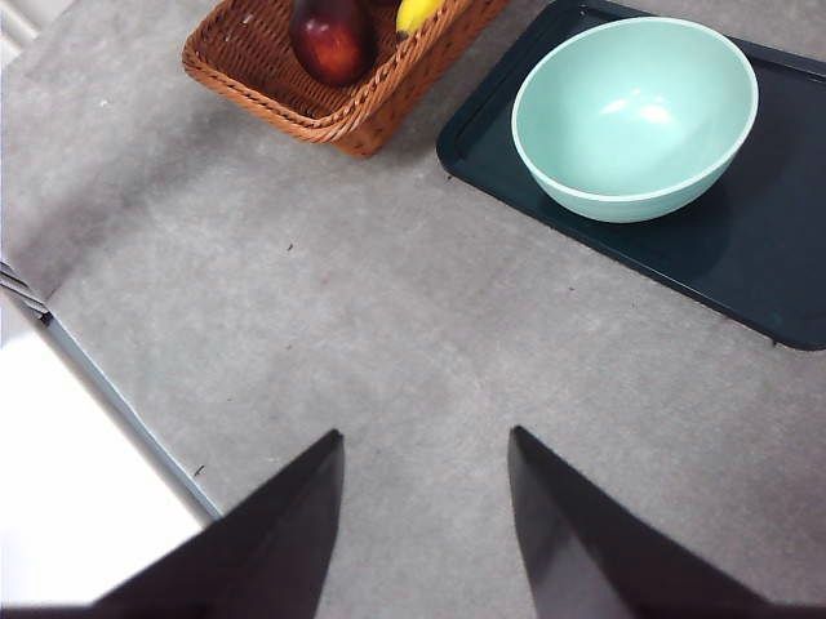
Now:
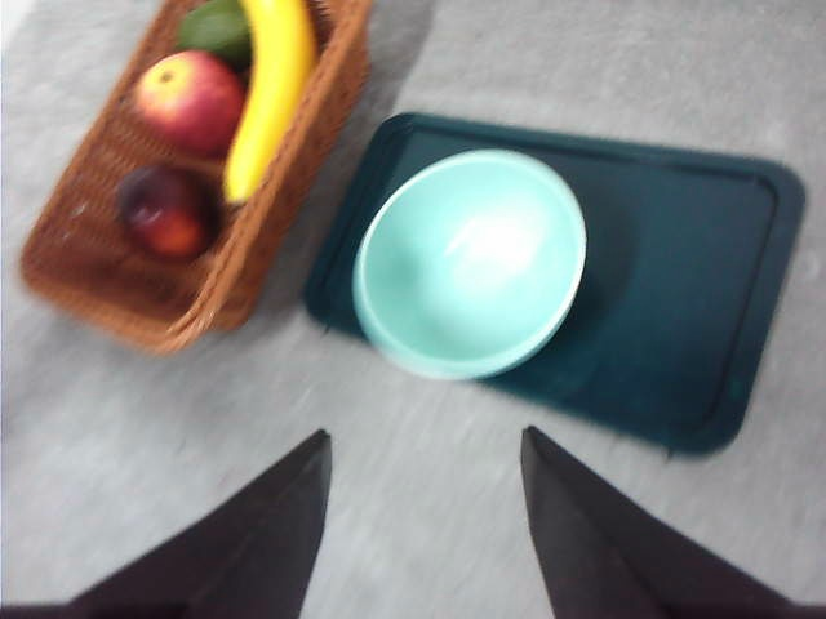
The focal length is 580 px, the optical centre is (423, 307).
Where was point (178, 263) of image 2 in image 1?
[330, 86]
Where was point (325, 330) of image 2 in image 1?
[452, 174]
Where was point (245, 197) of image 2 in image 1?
[411, 29]
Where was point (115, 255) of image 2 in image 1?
[266, 73]
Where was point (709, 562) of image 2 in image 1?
on the gripper
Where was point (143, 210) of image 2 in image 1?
[312, 21]
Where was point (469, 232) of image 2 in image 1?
[623, 106]
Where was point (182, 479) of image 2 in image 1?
[284, 274]
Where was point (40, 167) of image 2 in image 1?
out of view
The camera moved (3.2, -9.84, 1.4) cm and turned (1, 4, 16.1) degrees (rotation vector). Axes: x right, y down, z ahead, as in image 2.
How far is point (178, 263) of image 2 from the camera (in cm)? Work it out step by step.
Same point in image 1: (330, 86)
Lens distortion: small
With the camera's turn undone = (330, 86) rotated by (-1, -4, -16.1) degrees = (232, 134)
Disparity in y = 134 - 263 = -129 px
Pixels from centre = 134 - 307 = -173 px
Depth = (focal length * move down - pixels from centre * move ahead) / disparity = (580 * (-9.84) - (-173) * 1.4) / (-129) = (-5707.2 - (-242.2)) / (-129) = -5465 / (-129) = 42.4 cm
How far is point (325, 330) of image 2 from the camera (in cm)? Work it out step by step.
Same point in image 1: (452, 174)
Lens distortion: small
With the camera's turn undone = (452, 174) rotated by (-1, -4, -16.1) degrees = (375, 187)
Disparity in y = 187 - 330 = -143 px
Pixels from centre = 187 - 307 = -120 px
Depth = (focal length * move down - pixels from centre * move ahead) / disparity = (580 * (-9.84) - (-120) * 1.4) / (-143) = (-5707.2 - (-168)) / (-143) = -5539.2 / (-143) = 38.7 cm
